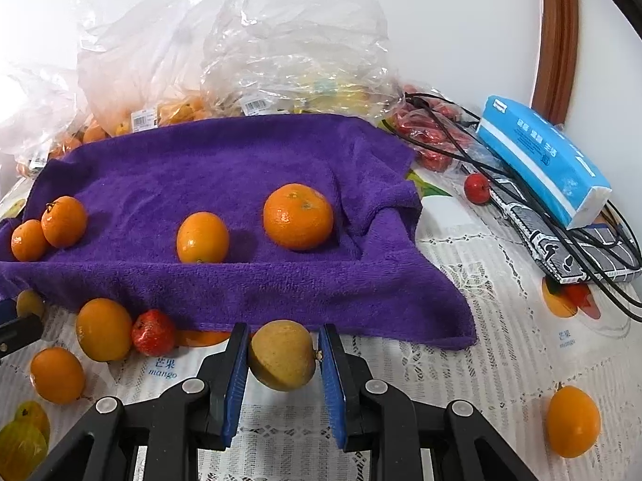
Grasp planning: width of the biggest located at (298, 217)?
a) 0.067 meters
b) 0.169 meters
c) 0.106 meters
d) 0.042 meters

d

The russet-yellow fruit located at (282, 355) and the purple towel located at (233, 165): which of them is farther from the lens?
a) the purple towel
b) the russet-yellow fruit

a

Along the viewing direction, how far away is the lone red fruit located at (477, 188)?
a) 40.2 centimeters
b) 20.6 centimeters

b

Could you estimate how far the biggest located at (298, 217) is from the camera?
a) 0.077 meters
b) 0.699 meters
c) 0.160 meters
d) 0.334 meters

c

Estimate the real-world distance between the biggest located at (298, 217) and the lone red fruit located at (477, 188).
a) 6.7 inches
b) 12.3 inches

a

